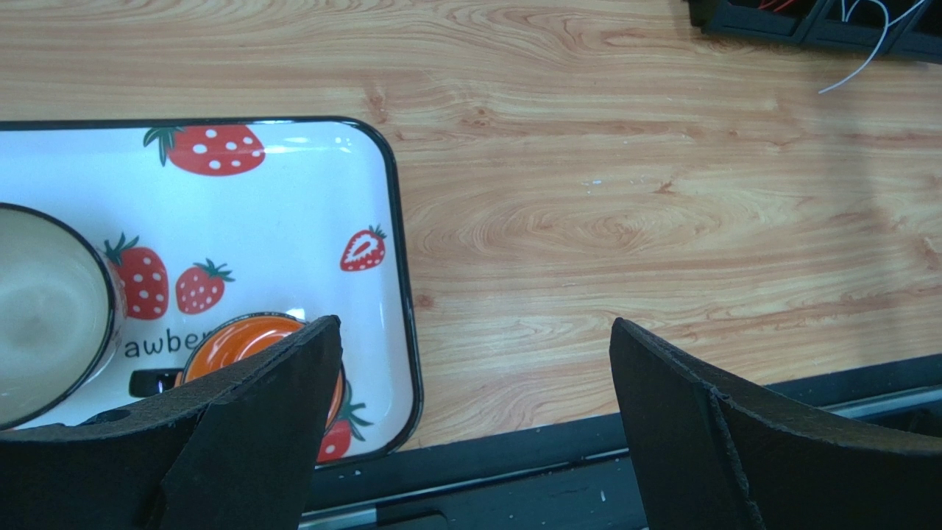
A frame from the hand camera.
Please say if the strawberry-print tray seen at (277, 187) is on the left or right of the tool.
Left
how far sideways is the pale bowl seen at (45, 308) from the tool tip
I need it in cm.
28.8 cm left
teleop check: sideways distance from claw to the orange cup seen at (237, 342) (cm)?
13.6 cm left
Please report the distance between the lens and the strawberry-print tray seen at (277, 187). I need it in cm.
37.1 cm
How far forward must the end effector still travel before its fingertips draw level with the pale bowl seen at (45, 308) (cm)?
9.8 cm
